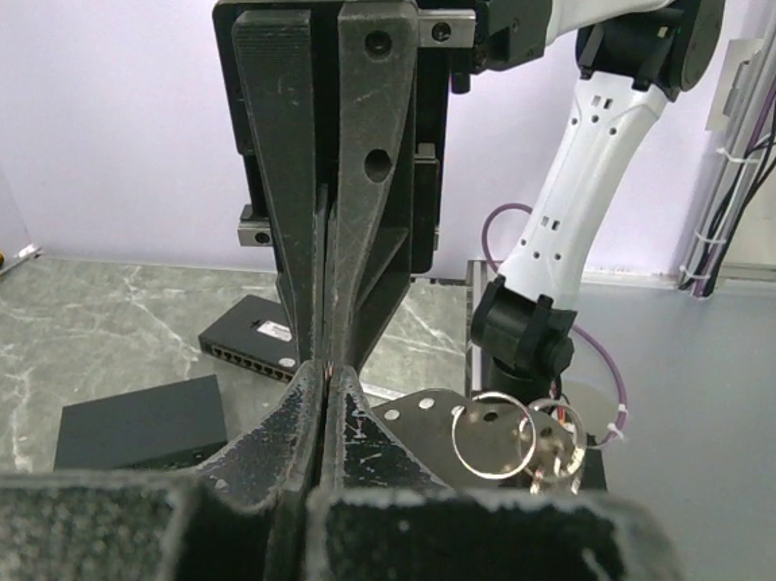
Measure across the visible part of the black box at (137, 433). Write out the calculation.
Actual span ≈ 15.7 cm
Endpoints: (57, 450), (222, 416)
Span in pixels = √((222 - 57)² + (450 - 416)²) = 168 px
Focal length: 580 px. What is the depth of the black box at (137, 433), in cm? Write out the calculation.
Depth = focal length · actual span / span in pixels = 580 · 15.7 / 168 = 54.2 cm
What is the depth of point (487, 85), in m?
0.707
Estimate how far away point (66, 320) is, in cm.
76.6
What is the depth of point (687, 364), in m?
0.662
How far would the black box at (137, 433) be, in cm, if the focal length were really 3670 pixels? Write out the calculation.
Depth = focal length · actual span / span in pixels = 3670 · 15.7 / 168 = 343.0 cm
